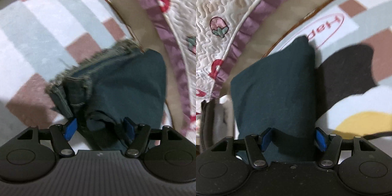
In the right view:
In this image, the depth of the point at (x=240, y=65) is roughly 40.6 centimeters.
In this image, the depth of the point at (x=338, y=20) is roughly 17.4 centimeters.
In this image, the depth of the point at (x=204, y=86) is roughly 44.1 centimeters.
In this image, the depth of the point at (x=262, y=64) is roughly 21.0 centimeters.
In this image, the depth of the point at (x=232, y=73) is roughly 43.9 centimeters.
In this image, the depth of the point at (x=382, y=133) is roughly 9.2 centimeters.
